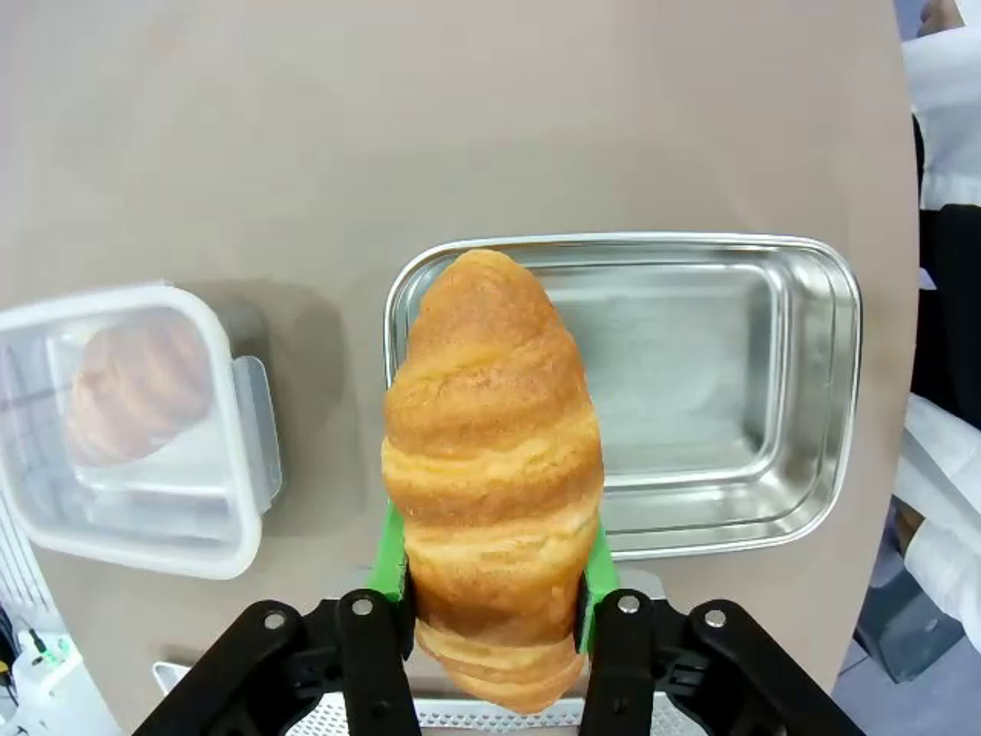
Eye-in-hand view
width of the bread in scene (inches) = 1.9
